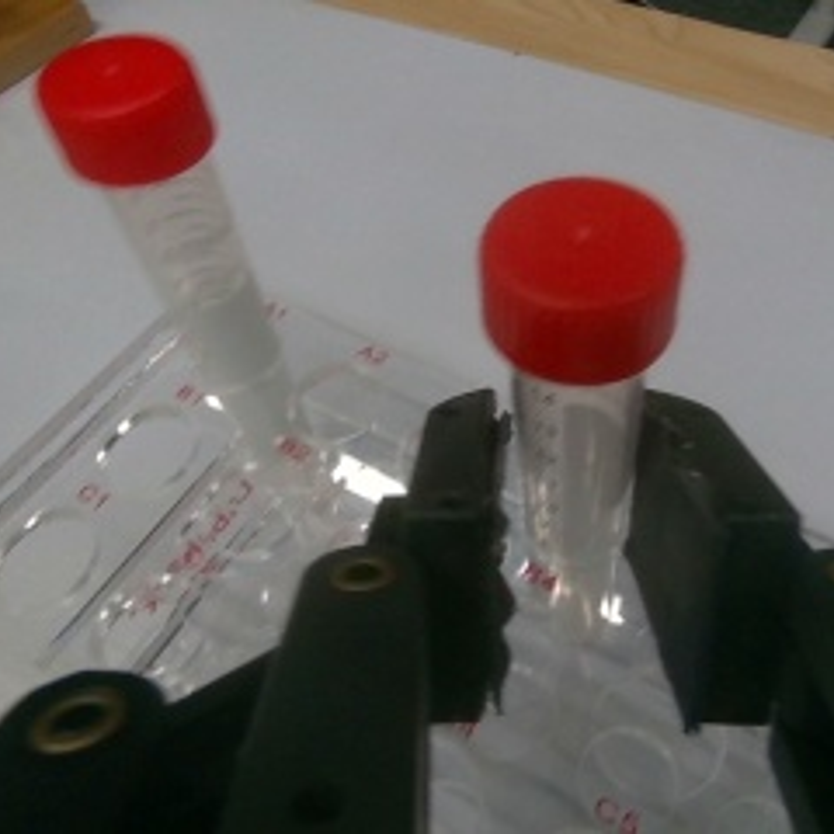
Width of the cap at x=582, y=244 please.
1.6 cm
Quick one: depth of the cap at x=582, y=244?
6.2 cm
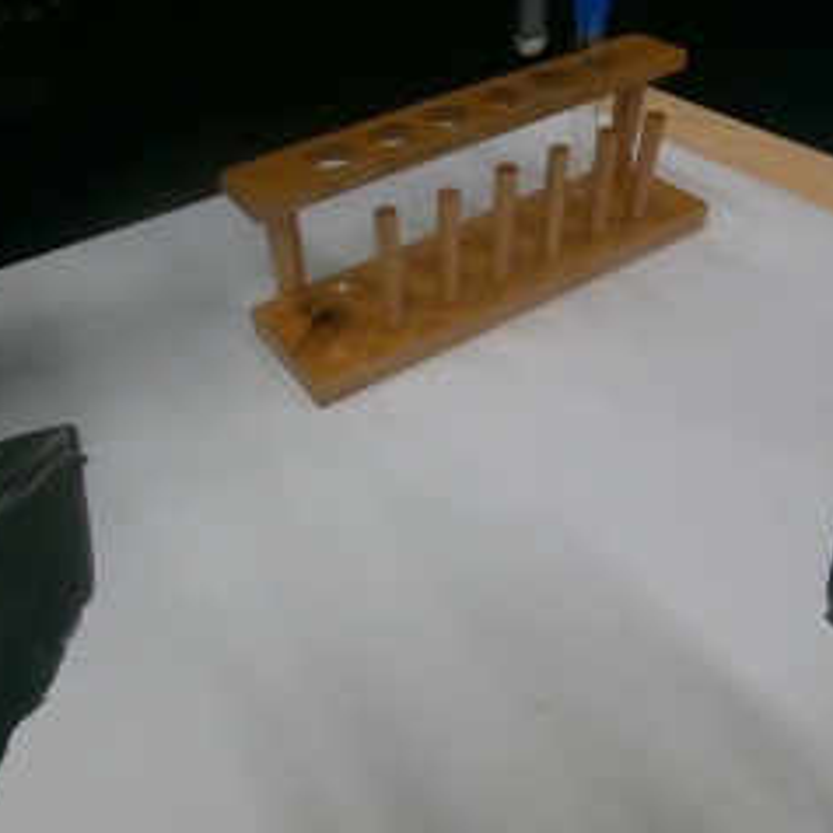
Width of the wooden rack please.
10.3 cm
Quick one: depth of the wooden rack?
34.8 cm
